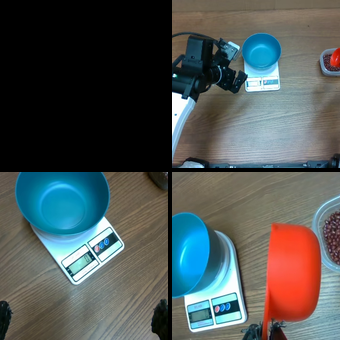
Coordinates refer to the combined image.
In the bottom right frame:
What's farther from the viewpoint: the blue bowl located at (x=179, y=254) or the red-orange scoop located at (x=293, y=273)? The blue bowl
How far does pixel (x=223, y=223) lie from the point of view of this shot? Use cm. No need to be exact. Approximately 48 cm
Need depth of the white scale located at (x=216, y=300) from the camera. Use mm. Approximately 422 mm
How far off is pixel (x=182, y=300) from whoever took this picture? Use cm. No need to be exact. Approximately 50 cm
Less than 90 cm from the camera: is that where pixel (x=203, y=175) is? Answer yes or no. Yes
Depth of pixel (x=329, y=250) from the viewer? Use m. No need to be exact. Approximately 0.30 m
